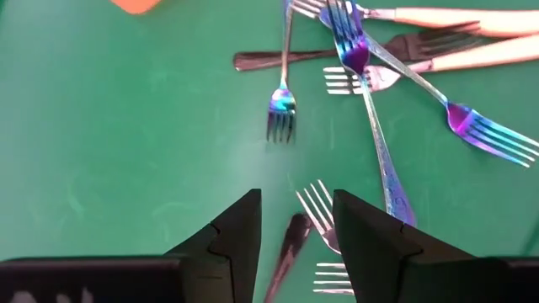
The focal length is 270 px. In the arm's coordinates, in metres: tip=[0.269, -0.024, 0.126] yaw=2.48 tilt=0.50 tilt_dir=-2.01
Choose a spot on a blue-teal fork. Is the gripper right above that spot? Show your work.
Blue-teal fork: at (349, 37)
Where the gripper would land: (302, 197)
Gap right in the picture ≈ 0.043 m
Gap up in the picture ≈ 0.136 m
Picture right, in the arm's axes = (cos(yaw), sin(yaw)) = (cos(2.48), sin(2.48)) = (-0.789, 0.614)
Picture up, in the arm's axes = (-sin(yaw), cos(yaw)) = (-0.614, -0.789)
Move = gap right × picture right + gap up × picture up = 0.043 × (-0.789, 0.614) + 0.136 × (-0.614, -0.789) = (-0.117, -0.081) m
Target = tip + move = (0.269, -0.024) + (-0.117, -0.081) = (0.152, -0.105) m
Length of the move = √((-0.117)² + (-0.081)²) = 0.142 m
Lined up (within 0.02 m)? 0.142 ≥ 0.02, so no
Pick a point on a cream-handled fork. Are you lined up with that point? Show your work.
Cream-handled fork: at (514, 50)
Where the gripper would land: (302, 197)
Gap right in the picture ≈ 0.174 m
Gap up in the picture ≈ 0.118 m
Picture right, in the arm's axes = (cos(yaw), sin(yaw)) = (cos(2.48), sin(2.48)) = (-0.789, 0.614)
Picture up, in the arm's axes = (-sin(yaw), cos(yaw)) = (-0.614, -0.789)
Move = gap right × picture right + gap up × picture up = 0.174 × (-0.789, 0.614) + 0.118 × (-0.614, -0.789) = (-0.210, 0.014) m
Target = tip + move = (0.269, -0.024) + (-0.210, 0.014) = (0.059, -0.010) m
Length of the move = √((-0.210)² + 0.014²) = 0.210 m
Lined up (within 0.02 m)? 0.210 ≥ 0.02, so no
